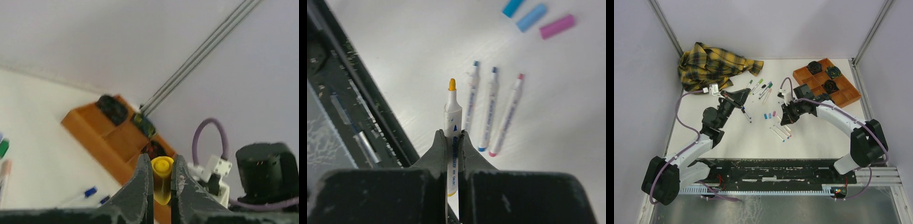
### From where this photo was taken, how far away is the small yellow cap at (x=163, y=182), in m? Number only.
0.124

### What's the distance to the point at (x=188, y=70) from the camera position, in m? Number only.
0.937

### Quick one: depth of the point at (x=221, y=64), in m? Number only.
0.880

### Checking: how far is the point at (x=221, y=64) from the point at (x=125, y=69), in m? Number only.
0.335

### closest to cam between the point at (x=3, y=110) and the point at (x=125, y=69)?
point at (x=3, y=110)

